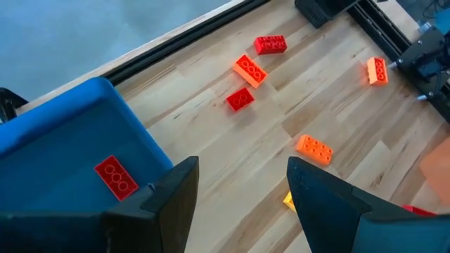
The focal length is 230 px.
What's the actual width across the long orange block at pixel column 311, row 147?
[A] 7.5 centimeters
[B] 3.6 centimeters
B
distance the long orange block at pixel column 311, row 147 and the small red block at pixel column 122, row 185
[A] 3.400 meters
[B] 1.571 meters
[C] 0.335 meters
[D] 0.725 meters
C
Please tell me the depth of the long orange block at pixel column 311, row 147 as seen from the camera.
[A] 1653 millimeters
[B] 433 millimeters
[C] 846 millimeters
B
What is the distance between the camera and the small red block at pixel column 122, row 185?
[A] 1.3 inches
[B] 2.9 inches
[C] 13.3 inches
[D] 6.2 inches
C
